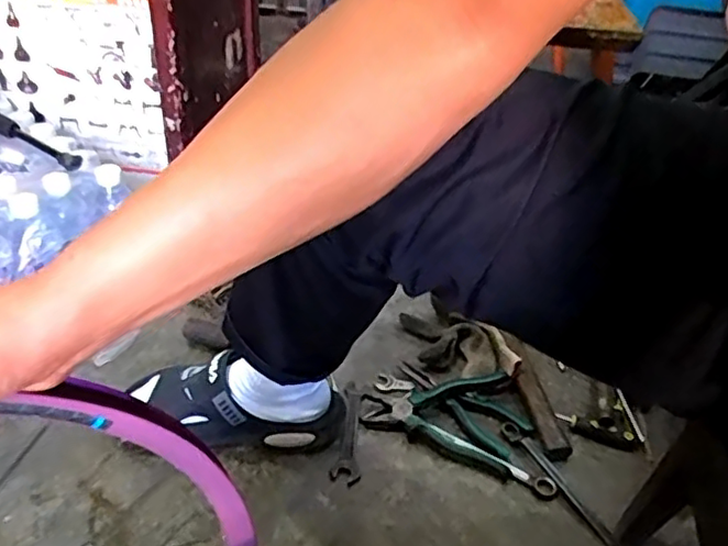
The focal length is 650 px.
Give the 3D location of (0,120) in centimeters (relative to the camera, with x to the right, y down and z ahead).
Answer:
(-52.4, -22.0, 93.5)

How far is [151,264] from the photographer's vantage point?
304 mm

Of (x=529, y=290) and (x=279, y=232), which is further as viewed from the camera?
(x=529, y=290)

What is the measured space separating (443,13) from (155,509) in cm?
61.0

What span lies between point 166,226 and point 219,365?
457 mm

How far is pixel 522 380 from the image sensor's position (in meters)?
0.862

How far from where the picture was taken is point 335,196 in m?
0.323

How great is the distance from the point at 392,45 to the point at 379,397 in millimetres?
610

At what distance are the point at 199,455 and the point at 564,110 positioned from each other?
0.972ft

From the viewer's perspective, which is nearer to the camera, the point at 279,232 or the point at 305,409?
the point at 279,232

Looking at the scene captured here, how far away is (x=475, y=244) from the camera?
0.390 metres

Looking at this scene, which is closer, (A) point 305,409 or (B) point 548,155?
(B) point 548,155

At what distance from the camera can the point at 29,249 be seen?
0.792 m

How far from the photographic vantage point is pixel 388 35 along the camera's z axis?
31.0cm

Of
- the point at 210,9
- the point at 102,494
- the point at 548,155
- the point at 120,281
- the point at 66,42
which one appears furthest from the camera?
the point at 210,9

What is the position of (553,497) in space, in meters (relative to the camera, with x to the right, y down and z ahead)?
(0.216, 0.256, 0.739)

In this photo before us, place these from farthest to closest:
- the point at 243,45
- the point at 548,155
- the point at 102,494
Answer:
the point at 243,45
the point at 102,494
the point at 548,155

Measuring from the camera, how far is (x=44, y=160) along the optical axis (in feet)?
2.876

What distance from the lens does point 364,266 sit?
17.00 inches

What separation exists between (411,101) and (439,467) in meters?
0.554

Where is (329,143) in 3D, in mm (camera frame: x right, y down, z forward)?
(-17, -61, 312)

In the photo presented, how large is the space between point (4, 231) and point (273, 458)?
421mm

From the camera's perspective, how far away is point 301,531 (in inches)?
26.92
